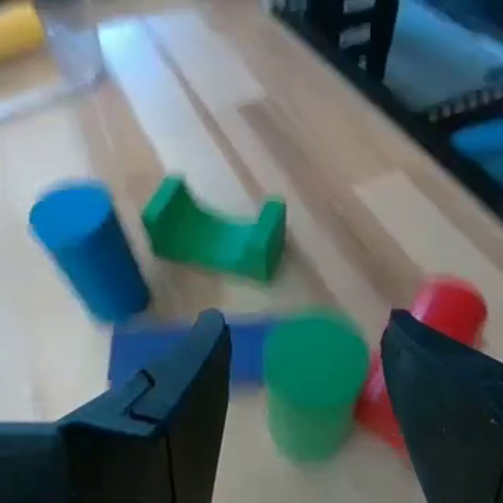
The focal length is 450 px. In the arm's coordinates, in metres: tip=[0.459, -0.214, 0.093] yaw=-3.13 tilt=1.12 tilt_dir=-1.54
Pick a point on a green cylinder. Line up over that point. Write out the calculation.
Green cylinder: pixel (308, 377)
Spot straight below the gripper: (303, 370)
Gap right in the image: about 0.001 m
Gap up in the image: about -0.002 m
Image right, in the arm's axes = (cos(yaw), sin(yaw)) = (cos(-3.13), sin(-3.13)) = (-1.000, -0.012)
Image up, in the arm's axes = (-sin(yaw), cos(yaw)) = (0.012, -1.000)
Move = gap right * image right + gap up * image up = 0.001 * (-1.000, -0.012) + (-0.002) * (0.012, -1.000) = (-0.001, 0.002) m
Goal = tip + move = (0.459, -0.214) + (-0.001, 0.002) = (0.458, -0.212) m
Distance to move = sqrt((-0.001)^2 + 0.002^2) = 0.002 m
Lined up before the move (within 0.02 m)? 0.002 < 0.02, so yes
